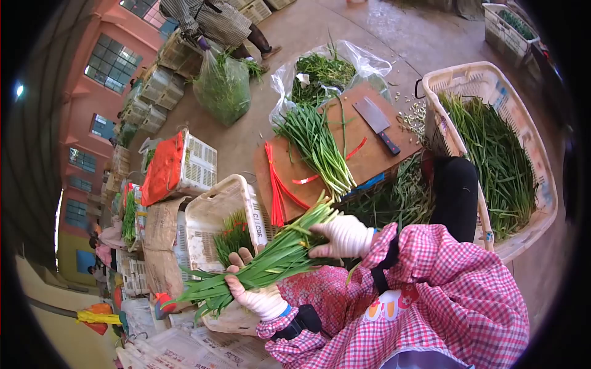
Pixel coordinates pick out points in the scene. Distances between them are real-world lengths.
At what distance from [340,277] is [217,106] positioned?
1.52 m

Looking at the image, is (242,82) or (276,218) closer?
(276,218)

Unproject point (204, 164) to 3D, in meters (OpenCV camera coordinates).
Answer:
(-0.652, -0.122, 1.348)

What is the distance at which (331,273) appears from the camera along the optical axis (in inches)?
19.81

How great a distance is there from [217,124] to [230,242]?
3.601 ft

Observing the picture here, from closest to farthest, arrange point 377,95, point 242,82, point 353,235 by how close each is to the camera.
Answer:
point 353,235 → point 377,95 → point 242,82

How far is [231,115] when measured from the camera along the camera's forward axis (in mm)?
1487

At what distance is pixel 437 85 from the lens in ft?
1.68

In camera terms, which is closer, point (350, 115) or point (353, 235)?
point (353, 235)

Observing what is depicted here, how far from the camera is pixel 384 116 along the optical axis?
59.6 cm

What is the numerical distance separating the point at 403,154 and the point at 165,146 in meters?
1.62

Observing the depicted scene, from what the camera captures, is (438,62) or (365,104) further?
(438,62)

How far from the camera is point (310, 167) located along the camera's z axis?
0.69m

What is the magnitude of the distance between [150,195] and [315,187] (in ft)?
4.39

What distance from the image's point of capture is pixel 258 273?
0.33 metres

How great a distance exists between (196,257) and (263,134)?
94.2 cm

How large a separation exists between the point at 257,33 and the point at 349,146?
57.70 inches

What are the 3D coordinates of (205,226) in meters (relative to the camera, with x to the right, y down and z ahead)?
(-0.501, 0.276, 1.031)

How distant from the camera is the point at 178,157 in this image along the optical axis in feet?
3.71

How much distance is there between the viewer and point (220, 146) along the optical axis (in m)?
1.61

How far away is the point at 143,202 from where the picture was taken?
4.242 feet

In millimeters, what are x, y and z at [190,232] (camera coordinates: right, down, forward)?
(-562, 299, 948)

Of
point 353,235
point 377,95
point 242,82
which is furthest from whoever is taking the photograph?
point 242,82
